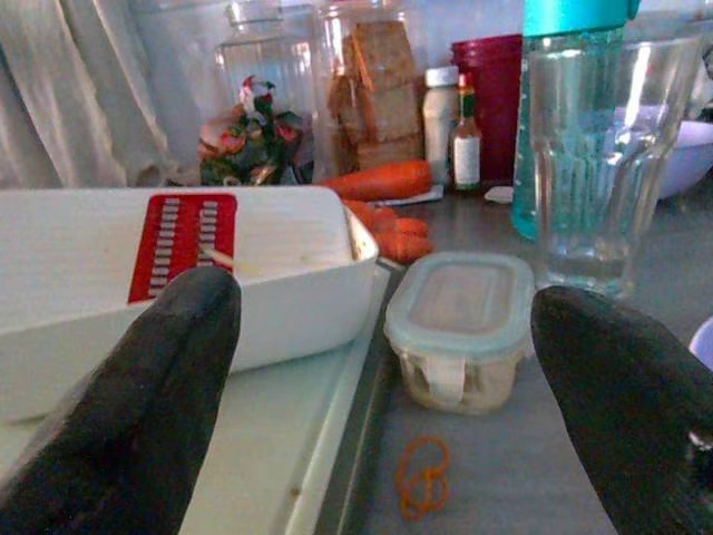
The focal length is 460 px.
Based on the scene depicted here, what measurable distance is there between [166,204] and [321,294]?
10.8cm

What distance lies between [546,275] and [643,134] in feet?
0.317

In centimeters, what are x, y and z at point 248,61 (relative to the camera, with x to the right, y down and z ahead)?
(-13.3, -24.5, 54.2)

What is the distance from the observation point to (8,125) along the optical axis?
642 millimetres

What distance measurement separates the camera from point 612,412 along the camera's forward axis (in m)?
0.072

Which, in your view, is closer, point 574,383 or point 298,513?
point 574,383

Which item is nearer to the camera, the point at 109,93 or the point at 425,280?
the point at 425,280

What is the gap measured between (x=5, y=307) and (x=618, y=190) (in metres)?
0.305

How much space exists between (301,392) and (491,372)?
0.082m

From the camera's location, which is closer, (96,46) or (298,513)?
(298,513)

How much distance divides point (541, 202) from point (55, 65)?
25.35 inches

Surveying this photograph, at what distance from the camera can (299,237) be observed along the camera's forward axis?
23.4 cm

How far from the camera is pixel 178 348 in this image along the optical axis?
67mm

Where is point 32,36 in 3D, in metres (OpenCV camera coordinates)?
(-0.418, -0.294, 0.577)

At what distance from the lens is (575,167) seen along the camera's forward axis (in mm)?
251

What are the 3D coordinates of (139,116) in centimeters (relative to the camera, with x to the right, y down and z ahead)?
(-31.0, -21.0, 63.5)

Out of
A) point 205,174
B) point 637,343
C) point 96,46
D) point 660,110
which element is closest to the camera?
point 637,343

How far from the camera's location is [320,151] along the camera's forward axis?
0.542m

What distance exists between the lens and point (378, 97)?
48.1cm

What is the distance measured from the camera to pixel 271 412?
18.8cm

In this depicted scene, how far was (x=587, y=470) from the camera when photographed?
80 mm

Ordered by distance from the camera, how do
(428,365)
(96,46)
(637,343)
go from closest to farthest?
(637,343), (428,365), (96,46)

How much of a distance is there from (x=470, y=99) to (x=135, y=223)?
34.8 cm
